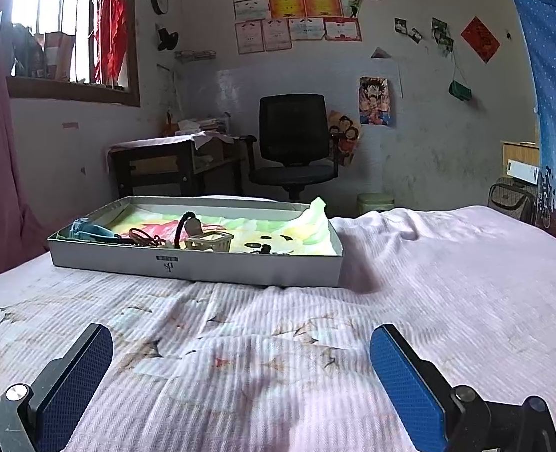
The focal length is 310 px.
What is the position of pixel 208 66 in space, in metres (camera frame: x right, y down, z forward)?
(-0.499, -1.231, 2.088)

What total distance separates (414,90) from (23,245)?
2506 millimetres

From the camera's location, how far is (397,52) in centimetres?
196.7

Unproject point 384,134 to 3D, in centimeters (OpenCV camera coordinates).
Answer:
(81.9, -68.8, 215.9)

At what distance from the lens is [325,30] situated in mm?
1973

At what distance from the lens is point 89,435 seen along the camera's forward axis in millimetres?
100

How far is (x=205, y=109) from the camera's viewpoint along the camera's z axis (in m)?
2.16

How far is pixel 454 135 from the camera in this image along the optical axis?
6.865 feet

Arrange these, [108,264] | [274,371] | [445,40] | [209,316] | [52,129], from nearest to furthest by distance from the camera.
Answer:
[274,371]
[209,316]
[108,264]
[52,129]
[445,40]

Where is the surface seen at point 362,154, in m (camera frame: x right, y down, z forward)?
(0.640, -0.538, 2.211)

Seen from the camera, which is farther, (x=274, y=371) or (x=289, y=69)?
(x=289, y=69)

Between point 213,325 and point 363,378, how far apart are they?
0.424ft

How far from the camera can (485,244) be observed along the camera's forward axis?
0.44m

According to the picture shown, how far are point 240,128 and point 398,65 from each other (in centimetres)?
133.5

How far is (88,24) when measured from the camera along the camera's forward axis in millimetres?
1033

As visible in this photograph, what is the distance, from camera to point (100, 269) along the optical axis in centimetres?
30.2

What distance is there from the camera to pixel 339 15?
1.93 meters

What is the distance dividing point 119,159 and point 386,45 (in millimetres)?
2043

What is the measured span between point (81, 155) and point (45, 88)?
1.028ft

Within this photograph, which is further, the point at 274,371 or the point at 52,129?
the point at 52,129

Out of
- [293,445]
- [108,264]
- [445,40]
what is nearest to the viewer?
[293,445]

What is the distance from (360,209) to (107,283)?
1.79 metres

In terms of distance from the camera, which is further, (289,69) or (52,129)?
(289,69)
